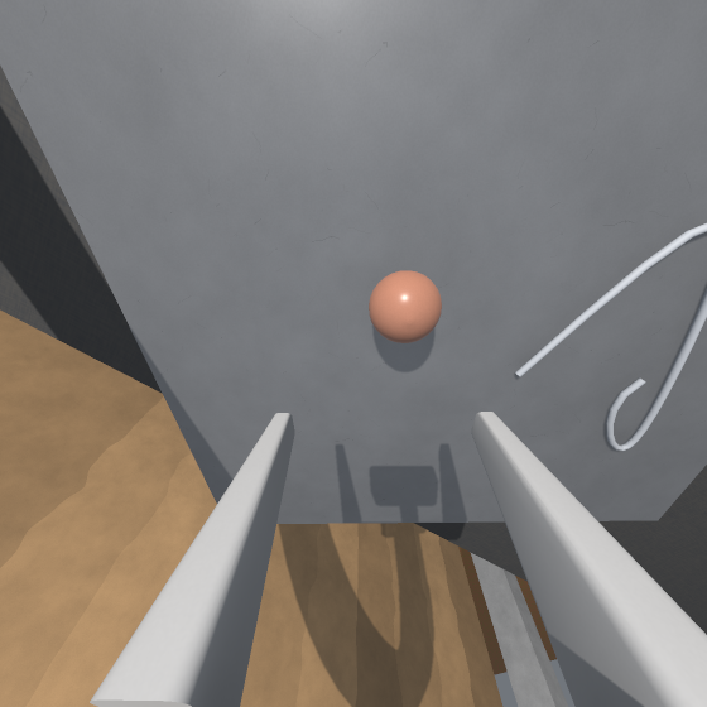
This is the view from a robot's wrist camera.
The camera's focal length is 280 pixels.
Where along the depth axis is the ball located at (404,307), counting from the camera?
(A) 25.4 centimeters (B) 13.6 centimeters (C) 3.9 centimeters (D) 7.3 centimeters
B
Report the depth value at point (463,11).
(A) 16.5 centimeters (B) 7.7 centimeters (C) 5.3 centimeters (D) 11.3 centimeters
D
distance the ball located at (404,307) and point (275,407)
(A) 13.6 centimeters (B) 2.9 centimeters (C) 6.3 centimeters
A
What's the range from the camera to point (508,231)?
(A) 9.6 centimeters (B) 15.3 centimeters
B
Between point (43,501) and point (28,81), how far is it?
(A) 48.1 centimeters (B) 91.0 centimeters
A
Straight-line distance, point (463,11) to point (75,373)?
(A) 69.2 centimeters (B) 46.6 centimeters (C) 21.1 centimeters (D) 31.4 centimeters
A
